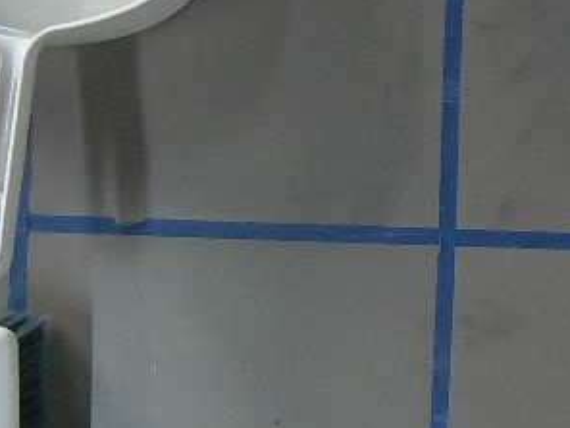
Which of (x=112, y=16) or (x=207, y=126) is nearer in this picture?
(x=112, y=16)

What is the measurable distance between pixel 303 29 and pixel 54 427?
10.55 inches

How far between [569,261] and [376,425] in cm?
14.4

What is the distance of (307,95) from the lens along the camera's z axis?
1.678 ft

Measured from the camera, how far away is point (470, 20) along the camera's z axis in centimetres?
50.0

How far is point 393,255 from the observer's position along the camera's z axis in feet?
1.65

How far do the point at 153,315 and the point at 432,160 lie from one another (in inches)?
7.17

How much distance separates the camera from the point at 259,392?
1.672 feet

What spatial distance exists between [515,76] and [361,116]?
9.0 cm

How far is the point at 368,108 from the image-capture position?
0.51 metres

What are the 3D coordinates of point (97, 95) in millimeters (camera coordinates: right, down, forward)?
(-106, -67, 528)

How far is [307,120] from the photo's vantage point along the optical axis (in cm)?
51.1

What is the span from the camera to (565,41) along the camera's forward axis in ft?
1.62

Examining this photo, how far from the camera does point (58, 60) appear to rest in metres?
0.53

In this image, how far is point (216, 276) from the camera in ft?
1.69

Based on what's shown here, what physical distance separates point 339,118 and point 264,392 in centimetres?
16.2

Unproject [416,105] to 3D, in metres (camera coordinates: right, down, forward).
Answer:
(0.075, -0.062, 0.503)

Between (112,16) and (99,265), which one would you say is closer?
(112,16)

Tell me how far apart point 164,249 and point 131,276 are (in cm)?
2.4

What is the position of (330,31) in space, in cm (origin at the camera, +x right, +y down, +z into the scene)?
(2.6, -10.3, 51.1)

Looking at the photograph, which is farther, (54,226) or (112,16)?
(54,226)
